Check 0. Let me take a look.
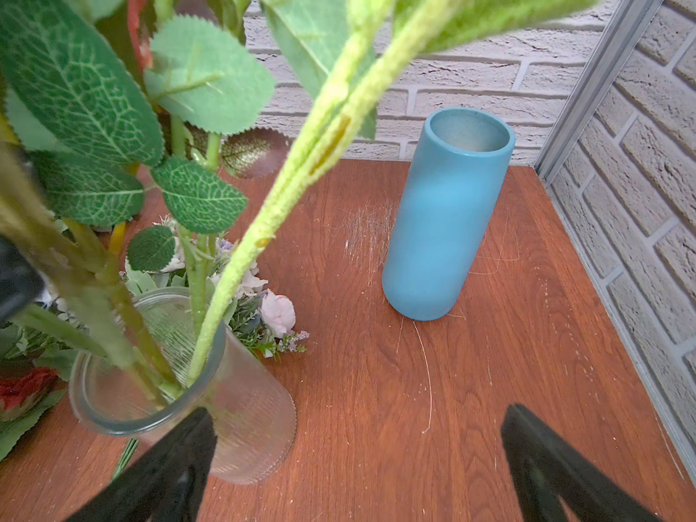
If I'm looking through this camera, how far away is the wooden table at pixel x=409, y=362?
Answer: 34.0cm
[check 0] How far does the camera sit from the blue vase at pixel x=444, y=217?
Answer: 24.6cm
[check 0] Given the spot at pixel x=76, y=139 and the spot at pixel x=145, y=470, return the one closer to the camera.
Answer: The spot at pixel x=145, y=470
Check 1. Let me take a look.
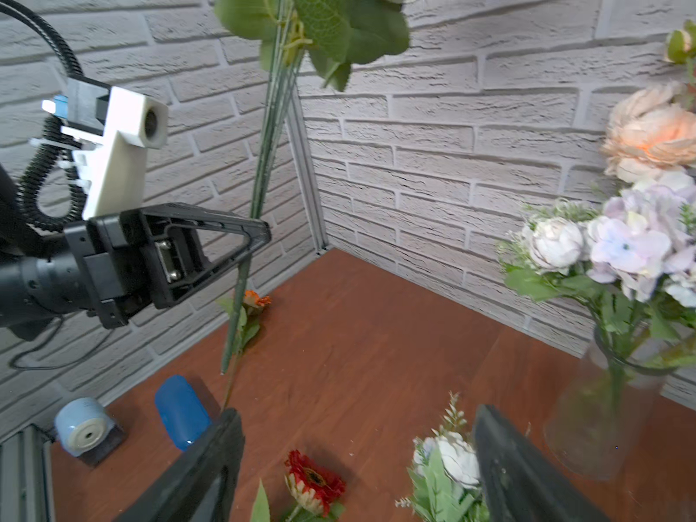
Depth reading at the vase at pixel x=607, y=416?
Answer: 32.2cm
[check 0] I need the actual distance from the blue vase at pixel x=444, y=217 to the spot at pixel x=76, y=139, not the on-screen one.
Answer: 22.6cm
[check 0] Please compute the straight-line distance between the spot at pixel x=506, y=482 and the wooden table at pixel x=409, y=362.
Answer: 13.3cm
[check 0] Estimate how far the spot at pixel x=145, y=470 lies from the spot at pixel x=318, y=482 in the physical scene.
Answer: 25.9cm
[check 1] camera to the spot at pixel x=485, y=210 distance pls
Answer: 53.2cm
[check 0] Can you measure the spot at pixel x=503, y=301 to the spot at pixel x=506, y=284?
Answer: 2.8cm
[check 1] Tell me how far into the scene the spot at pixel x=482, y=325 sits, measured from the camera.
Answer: 59.0cm
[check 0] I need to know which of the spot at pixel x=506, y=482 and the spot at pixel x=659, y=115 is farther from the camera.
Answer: The spot at pixel x=659, y=115
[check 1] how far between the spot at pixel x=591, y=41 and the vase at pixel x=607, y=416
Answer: 40.6cm
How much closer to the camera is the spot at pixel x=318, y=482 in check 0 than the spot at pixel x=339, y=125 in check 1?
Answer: 41.0cm
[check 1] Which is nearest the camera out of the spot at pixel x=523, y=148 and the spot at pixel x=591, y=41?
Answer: The spot at pixel x=591, y=41
